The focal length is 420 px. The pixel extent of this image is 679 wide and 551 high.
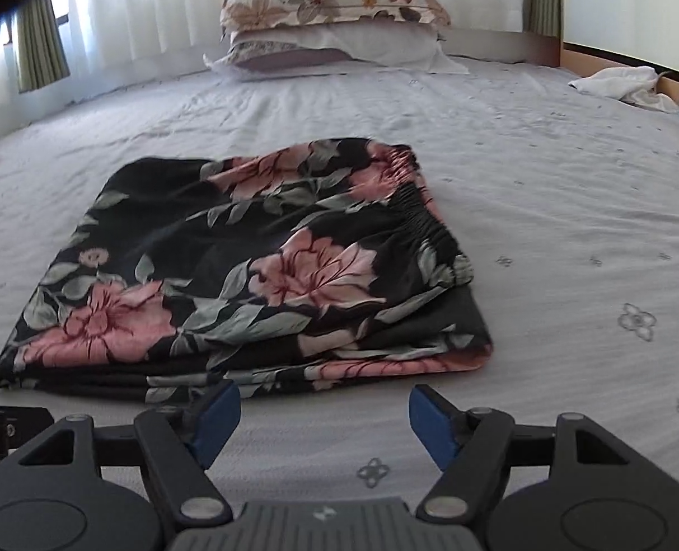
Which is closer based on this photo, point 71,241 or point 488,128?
point 71,241

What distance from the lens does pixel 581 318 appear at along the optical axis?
0.229 meters

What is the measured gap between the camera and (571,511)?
0.050 metres

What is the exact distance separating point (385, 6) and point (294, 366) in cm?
122.1

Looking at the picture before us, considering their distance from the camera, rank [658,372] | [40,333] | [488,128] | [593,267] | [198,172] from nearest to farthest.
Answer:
[658,372]
[40,333]
[593,267]
[198,172]
[488,128]

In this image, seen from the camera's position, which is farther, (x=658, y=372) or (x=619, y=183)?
(x=619, y=183)

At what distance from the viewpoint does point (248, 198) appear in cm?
35.9

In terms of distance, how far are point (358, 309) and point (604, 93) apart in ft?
3.616

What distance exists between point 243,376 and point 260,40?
1.188m

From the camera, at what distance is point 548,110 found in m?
0.728

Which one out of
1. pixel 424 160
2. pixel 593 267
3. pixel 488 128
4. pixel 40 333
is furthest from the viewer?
pixel 488 128

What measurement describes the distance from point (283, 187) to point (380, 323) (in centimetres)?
18.2

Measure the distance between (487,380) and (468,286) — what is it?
71mm

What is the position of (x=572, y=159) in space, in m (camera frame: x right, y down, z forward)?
(0.316, -0.159, 0.487)

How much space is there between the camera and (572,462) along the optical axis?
6.3cm

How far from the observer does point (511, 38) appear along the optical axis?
4.943 ft

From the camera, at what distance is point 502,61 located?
1.530 m

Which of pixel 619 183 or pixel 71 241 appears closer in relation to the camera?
pixel 71 241

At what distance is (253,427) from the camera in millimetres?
180

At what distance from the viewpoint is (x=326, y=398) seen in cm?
19.3

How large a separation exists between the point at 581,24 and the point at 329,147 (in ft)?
5.051

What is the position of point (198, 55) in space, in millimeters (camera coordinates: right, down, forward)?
(-581, -930, 1513)

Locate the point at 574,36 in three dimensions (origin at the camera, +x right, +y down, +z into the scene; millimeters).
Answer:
(942, -966, 1277)
